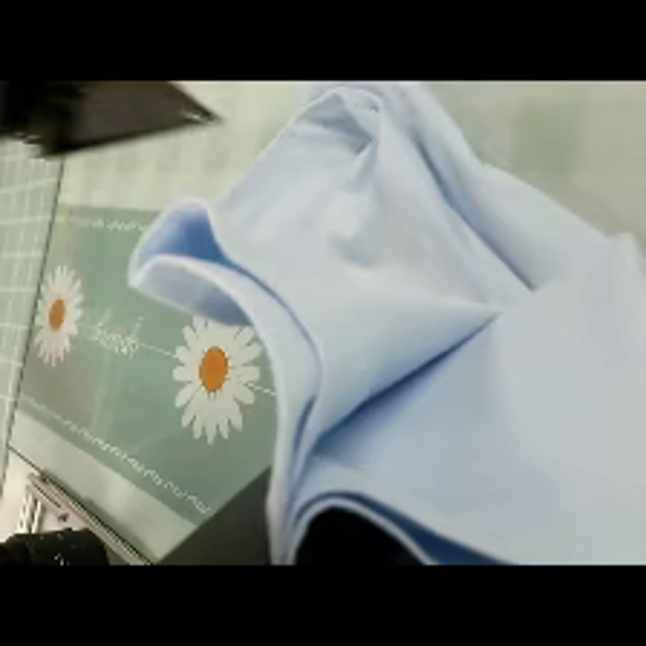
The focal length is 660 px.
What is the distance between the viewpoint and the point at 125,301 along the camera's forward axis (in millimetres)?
703

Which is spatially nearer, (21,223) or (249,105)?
(249,105)

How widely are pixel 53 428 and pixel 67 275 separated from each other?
0.613ft

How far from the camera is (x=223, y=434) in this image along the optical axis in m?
0.560

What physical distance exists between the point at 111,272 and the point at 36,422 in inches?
9.28

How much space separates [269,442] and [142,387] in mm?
198

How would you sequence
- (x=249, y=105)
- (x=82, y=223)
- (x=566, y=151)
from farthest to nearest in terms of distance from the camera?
1. (x=82, y=223)
2. (x=249, y=105)
3. (x=566, y=151)

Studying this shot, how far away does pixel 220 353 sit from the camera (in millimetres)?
574

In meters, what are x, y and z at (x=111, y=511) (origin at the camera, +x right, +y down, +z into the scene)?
(-0.173, 0.157, 0.677)

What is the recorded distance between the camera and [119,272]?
0.719 m

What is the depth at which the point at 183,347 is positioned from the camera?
61.8 centimetres

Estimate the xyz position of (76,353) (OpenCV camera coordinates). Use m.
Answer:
(-0.238, -0.007, 0.772)

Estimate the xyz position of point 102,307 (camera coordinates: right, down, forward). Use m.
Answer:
(-0.199, -0.058, 0.738)

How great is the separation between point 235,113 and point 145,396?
0.921ft

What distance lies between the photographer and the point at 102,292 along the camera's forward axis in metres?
0.741

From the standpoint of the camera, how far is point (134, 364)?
678mm

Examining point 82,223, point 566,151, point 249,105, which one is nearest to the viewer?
point 566,151

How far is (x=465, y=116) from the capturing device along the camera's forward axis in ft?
1.376

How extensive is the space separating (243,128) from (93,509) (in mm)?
417

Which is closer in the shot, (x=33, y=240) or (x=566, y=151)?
(x=566, y=151)

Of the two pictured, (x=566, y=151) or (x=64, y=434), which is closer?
(x=566, y=151)

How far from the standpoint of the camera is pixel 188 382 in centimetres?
60.4

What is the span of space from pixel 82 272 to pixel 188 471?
319 mm
